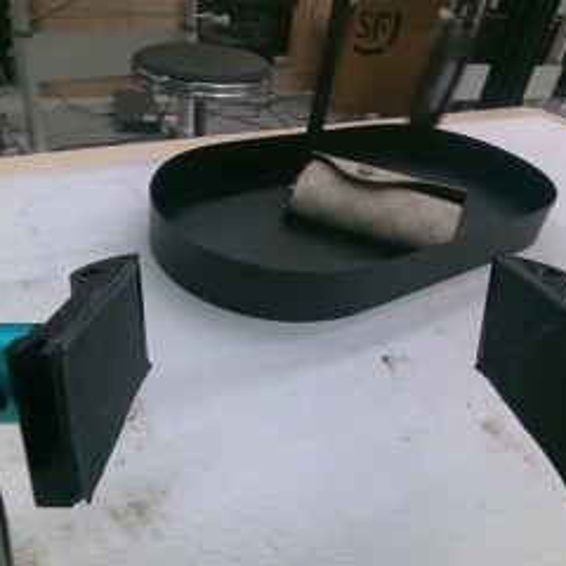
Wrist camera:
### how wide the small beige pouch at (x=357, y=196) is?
4.1 cm

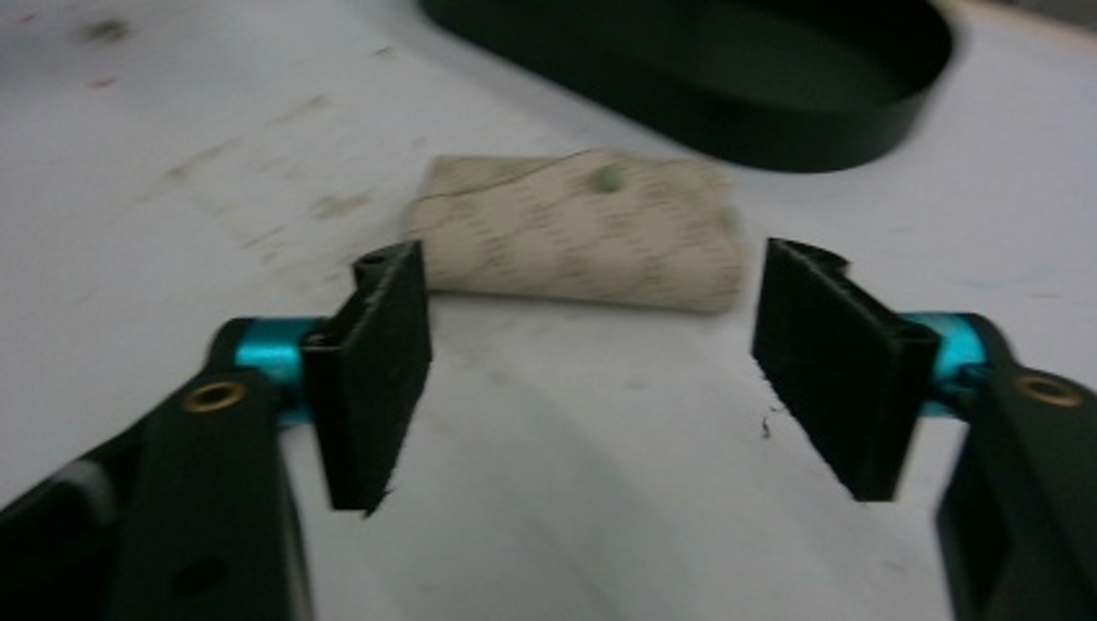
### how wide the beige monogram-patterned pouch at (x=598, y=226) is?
4.9 cm

